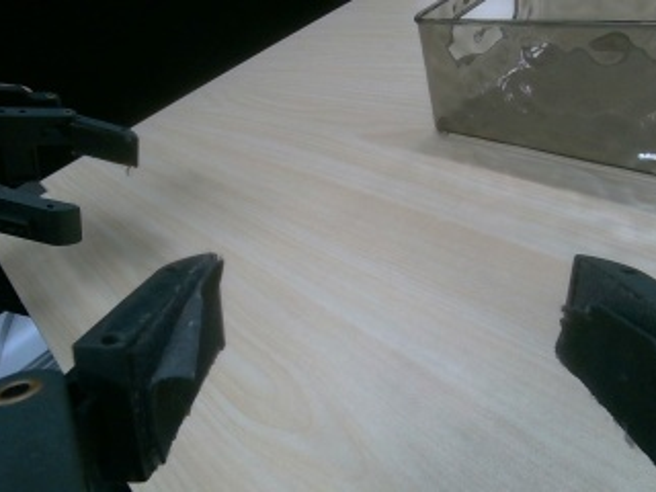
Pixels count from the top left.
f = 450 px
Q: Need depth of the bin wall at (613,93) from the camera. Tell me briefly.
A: The camera is 0.203 m from the bin wall at (613,93).
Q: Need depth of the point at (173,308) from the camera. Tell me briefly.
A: The camera is 0.076 m from the point at (173,308).
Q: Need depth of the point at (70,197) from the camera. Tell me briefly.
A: The camera is 0.405 m from the point at (70,197).
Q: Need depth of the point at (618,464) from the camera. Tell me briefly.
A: The camera is 0.136 m from the point at (618,464).
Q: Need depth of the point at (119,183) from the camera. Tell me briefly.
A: The camera is 0.400 m from the point at (119,183).
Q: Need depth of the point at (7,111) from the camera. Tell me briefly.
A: The camera is 0.273 m from the point at (7,111).
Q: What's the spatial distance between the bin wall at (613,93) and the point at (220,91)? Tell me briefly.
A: ~0.405 m
